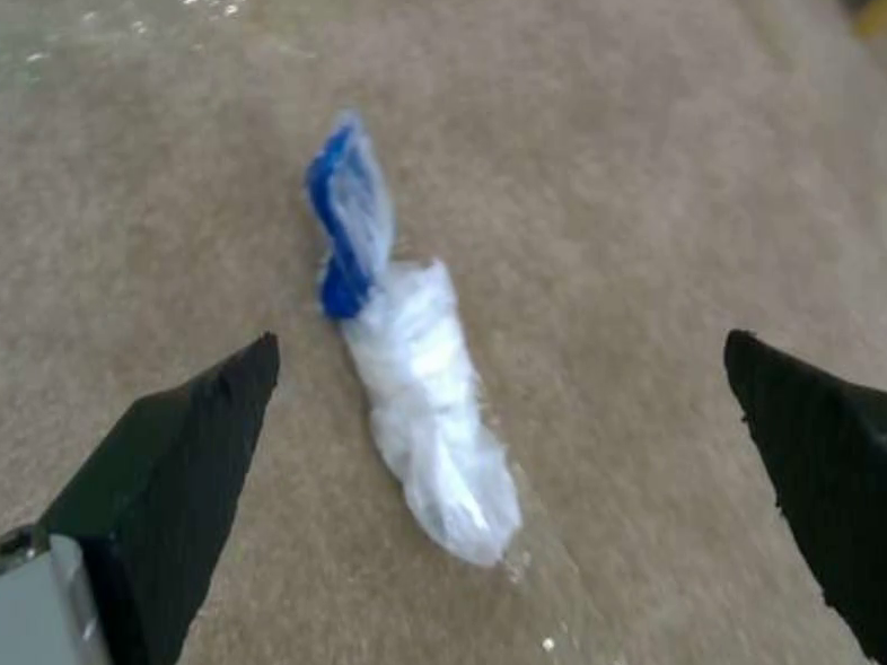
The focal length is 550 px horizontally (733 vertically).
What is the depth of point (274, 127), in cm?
30.9
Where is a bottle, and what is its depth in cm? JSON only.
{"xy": [426, 423], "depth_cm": 26.7}
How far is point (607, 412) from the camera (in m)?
0.348
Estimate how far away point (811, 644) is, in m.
0.363
